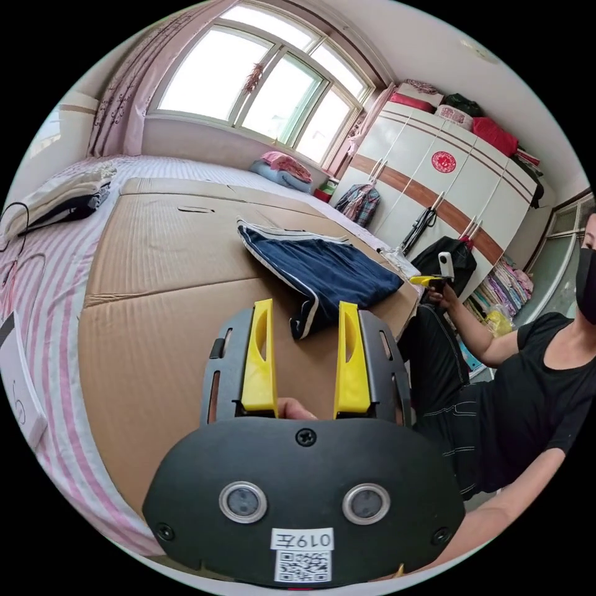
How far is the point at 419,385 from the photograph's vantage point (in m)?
0.561

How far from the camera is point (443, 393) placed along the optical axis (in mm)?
443

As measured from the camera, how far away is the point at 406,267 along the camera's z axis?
108.8 centimetres

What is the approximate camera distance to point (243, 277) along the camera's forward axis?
12.24 inches

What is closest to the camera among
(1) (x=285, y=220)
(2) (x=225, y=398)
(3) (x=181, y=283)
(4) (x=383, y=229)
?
(2) (x=225, y=398)

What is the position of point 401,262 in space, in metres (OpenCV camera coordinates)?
(0.738, -0.295, 1.156)

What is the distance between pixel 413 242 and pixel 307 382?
2.434 metres

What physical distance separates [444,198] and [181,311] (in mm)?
2715

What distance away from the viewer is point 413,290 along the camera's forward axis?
2.840ft

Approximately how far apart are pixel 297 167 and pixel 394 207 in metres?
1.406

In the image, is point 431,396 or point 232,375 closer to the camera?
point 232,375

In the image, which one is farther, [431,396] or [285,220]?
[285,220]

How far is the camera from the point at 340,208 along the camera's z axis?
2400 millimetres

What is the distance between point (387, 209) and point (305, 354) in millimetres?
2612

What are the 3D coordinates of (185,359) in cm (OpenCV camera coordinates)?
(-12.4, 6.1, 15.7)

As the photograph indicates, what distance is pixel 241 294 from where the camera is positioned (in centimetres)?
27.4

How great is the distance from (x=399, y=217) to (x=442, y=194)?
27.82 inches

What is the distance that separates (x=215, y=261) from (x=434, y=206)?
2.542m

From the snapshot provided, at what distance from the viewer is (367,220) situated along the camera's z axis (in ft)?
7.354

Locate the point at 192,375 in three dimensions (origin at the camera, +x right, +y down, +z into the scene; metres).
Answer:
(-0.112, 0.075, 0.150)

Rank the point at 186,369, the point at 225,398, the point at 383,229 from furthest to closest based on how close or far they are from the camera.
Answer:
the point at 383,229 > the point at 186,369 > the point at 225,398

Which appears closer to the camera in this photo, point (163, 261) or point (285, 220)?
point (163, 261)

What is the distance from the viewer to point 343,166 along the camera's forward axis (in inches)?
99.11
